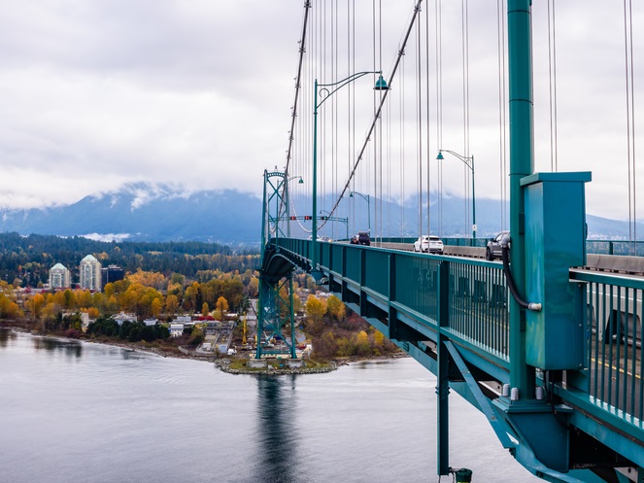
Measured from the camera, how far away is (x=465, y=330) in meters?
7.17

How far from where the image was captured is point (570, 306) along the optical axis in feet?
15.3

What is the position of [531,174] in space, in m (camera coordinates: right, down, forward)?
(1.61, -0.51, 5.11)

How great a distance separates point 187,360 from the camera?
63.0 metres

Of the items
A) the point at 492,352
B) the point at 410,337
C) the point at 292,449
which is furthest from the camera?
the point at 292,449

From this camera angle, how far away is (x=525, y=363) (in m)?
5.08

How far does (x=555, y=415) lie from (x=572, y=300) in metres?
0.92

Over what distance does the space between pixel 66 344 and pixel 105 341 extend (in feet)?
13.5

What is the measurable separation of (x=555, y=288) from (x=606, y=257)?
15.5 meters

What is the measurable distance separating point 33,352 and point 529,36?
224 feet

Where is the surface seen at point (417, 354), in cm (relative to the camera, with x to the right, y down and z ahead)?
(146, 172, 1028)

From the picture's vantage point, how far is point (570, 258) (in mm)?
4677

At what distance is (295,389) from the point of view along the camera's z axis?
47.9 metres

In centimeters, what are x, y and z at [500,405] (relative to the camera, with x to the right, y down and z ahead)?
(135, 124, 506)

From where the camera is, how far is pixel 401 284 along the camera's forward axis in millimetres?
10447

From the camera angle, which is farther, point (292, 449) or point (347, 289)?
point (292, 449)

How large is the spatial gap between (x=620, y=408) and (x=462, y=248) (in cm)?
2661

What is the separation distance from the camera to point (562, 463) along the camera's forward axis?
4978 millimetres

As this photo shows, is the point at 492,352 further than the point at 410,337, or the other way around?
the point at 410,337

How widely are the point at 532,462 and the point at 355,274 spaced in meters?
9.70

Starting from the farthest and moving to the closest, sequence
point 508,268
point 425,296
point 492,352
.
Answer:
1. point 425,296
2. point 492,352
3. point 508,268

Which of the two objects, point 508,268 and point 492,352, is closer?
point 508,268
